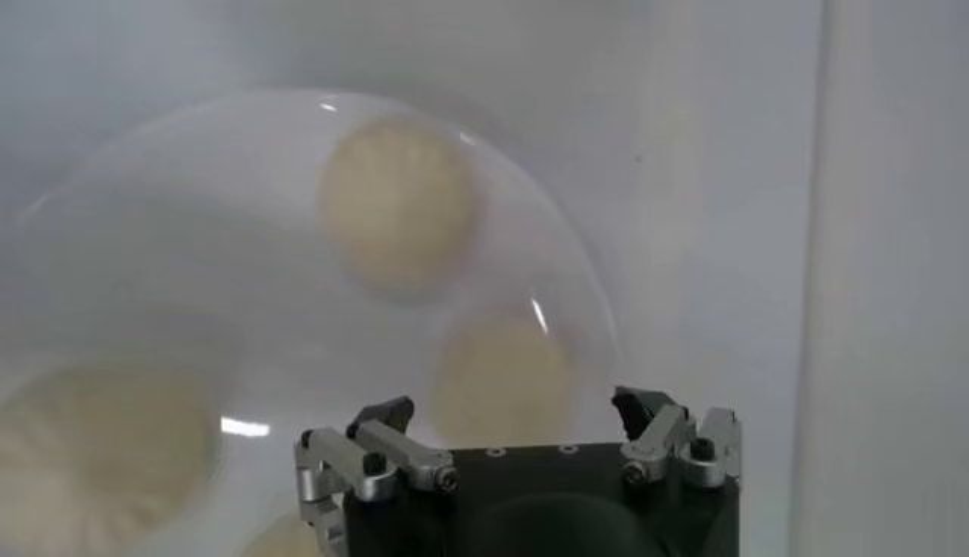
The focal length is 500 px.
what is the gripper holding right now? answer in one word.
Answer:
nothing
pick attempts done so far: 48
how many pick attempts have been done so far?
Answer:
48 pick attempts
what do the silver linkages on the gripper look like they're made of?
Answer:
some kind of metal
Looking at the picture, what's the actual width of the buns @ (395, 200)? No need to be exact. Reply in plain English.
Answer:
About 8 cm, judging by the image.
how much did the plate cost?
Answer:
i can't tell the plate's price from a photo.
